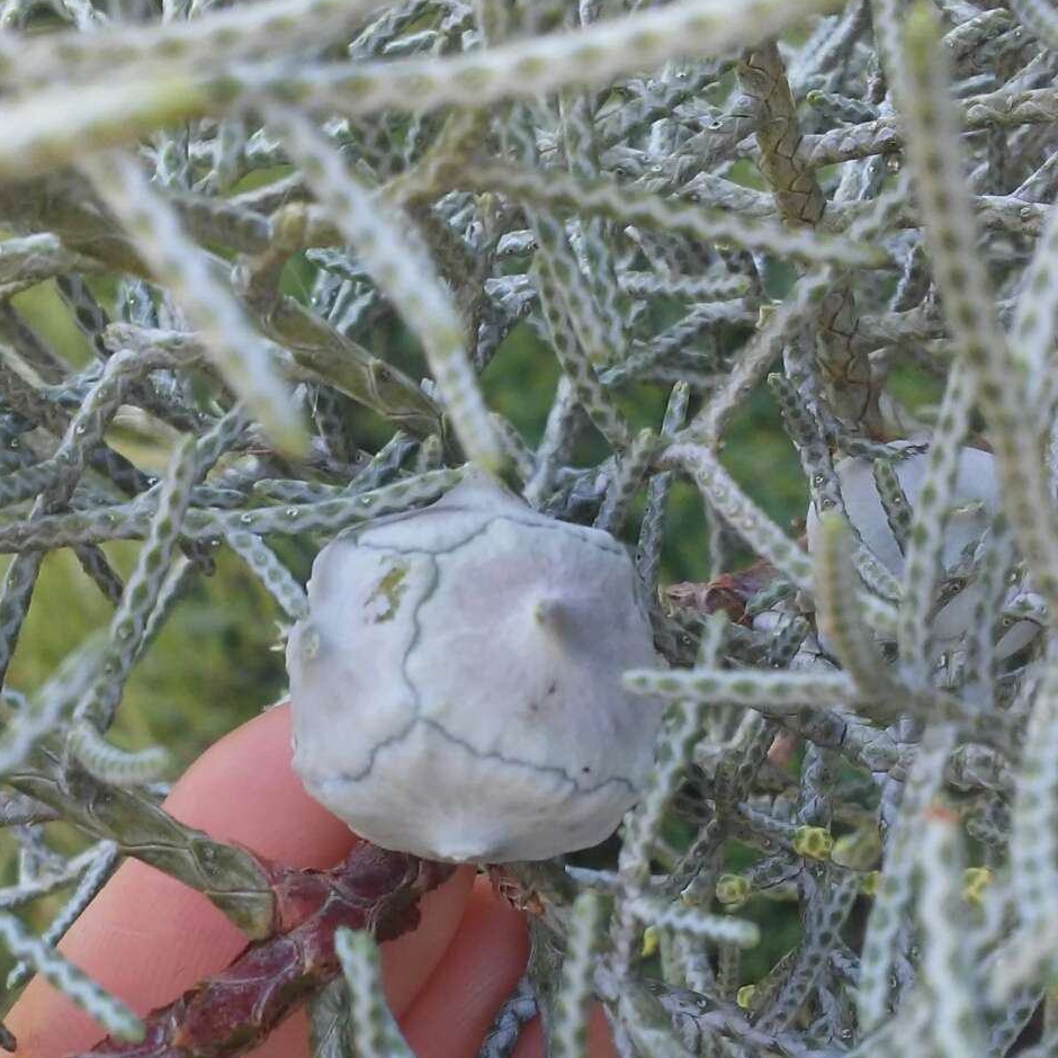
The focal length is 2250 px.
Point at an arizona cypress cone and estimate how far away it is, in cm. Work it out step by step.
Location: (473, 680)
Opposite edges: (380, 523), (570, 846)
Size in pixels = √((570 − 380)² + (846 − 523)²) = 375 px
Real size ≈ 2.4 cm
Distance = focal length × real size ÷ size in pixels = 2250 × 2.4 ÷ 375 = 14.4 cm
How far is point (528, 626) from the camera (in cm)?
14.0
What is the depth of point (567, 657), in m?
0.14
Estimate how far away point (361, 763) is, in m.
0.15
